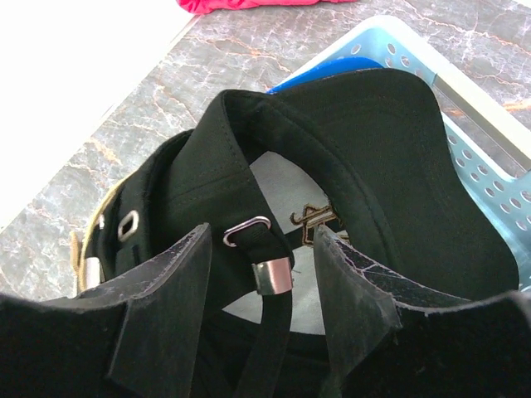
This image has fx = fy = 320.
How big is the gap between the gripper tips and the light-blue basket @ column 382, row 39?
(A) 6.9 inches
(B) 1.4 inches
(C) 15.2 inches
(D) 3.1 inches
(A)
